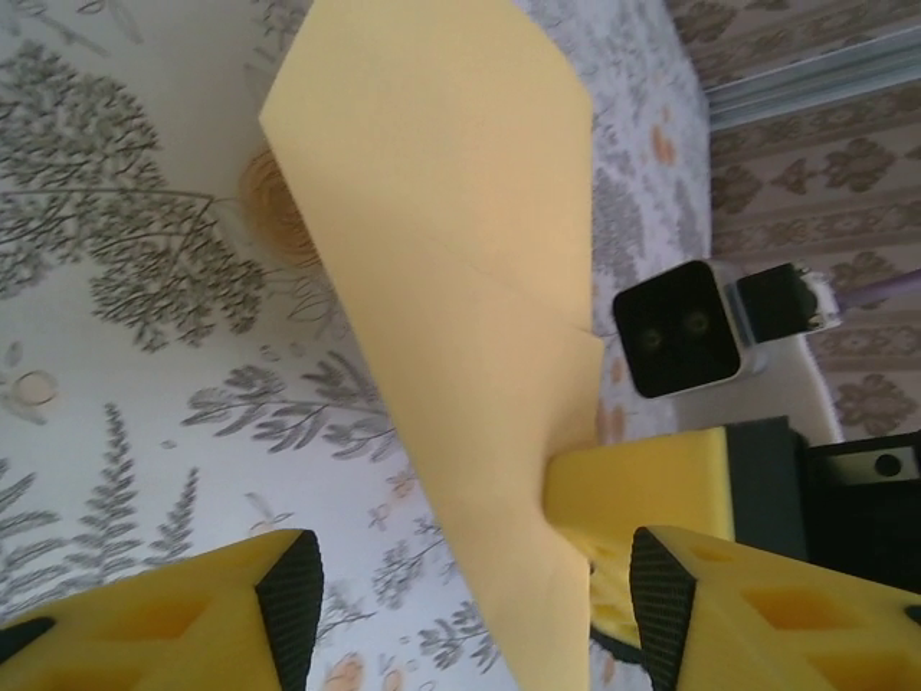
Tell me the sideways distance I'd have to cover to line up with the paper @ (461, 288).
Answer:
Left 0.3 centimetres.
Please estimate how far the paper @ (461, 288) lies ahead of the gripper tips along its pointing axis.
A: 2.0 centimetres
B: 3.9 centimetres
C: 15.7 centimetres
D: 7.8 centimetres
Answer:
B
How far do you have to raise or lower the gripper, in its own frame, to point straight at the paper @ (461, 288)?
A: up 3.2 centimetres
B: down 3.2 centimetres
Answer:
A
